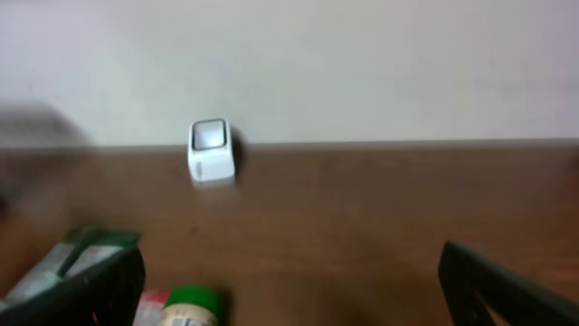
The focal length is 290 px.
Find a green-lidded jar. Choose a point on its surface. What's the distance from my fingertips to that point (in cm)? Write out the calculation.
Where the fingertips would meet: pixel (286, 269), depth ≈ 9.5 cm
Green-lidded jar: pixel (192, 309), depth ≈ 31.6 cm
Ahead = object depth - fingertip depth = 31.6 - 9.5 = 22.1 cm
Right of the fingertips ≈ -10.2 cm
Down from the fingertips ≈ 12.5 cm
Total distance = √(ahead² + right² + down²) = √(22.1² + (-10.2)² + 12.5²) = 27.4 cm
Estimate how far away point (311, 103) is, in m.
0.64
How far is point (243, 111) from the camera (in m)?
0.67
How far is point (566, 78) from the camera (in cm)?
55.7
